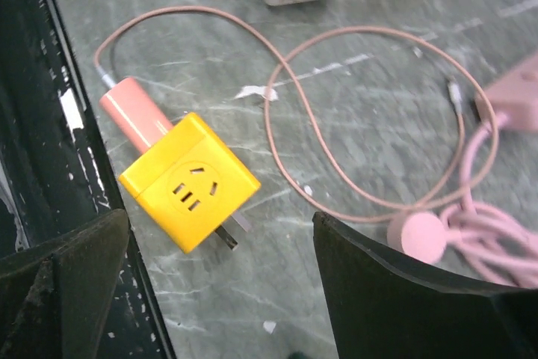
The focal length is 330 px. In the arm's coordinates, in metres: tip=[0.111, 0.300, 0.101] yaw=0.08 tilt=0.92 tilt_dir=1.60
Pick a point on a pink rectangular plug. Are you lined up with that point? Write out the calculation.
Pink rectangular plug: at (515, 93)
Where the gripper would land if lowered vertically: (217, 214)
Gap right in the picture ≈ 0.211 m
Gap up in the picture ≈ 0.083 m
Picture right, in the arm's axes = (cos(yaw), sin(yaw)) = (cos(0.08), sin(0.08)) = (0.997, 0.080)
Picture up, in the arm's axes = (-sin(yaw), cos(yaw)) = (-0.080, 0.997)
Move = gap right × picture right + gap up × picture up = 0.211 × (0.997, 0.080) + 0.083 × (-0.080, 0.997) = (0.204, 0.100) m
New position = tip + move = (0.111, 0.300) + (0.204, 0.100) = (0.315, 0.400) m
Length of the move = √(0.204² + 0.100²) = 0.227 m
Lined up (within 0.02 m)? 0.227 ≥ 0.02, so no
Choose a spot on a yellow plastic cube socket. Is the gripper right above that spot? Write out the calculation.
Yellow plastic cube socket: at (189, 181)
Where the gripper would land if lowered vertically: (217, 214)
Gap right in the picture ≈ -0.016 m
Gap up in the picture ≈ 0.018 m
Picture right, in the arm's axes = (cos(yaw), sin(yaw)) = (cos(0.08), sin(0.08)) = (0.997, 0.080)
Picture up, in the arm's axes = (-sin(yaw), cos(yaw)) = (-0.080, 0.997)
Move = gap right × picture right + gap up × picture up = -0.016 × (0.997, 0.080) + 0.018 × (-0.080, 0.997) = (-0.017, 0.017) m
New position = tip + move = (0.111, 0.300) + (-0.017, 0.017) = (0.094, 0.317) m
Length of the move = √((-0.017)² + 0.017²) = 0.024 m
Lined up (within 0.02 m)? 0.024 ≥ 0.02, so no
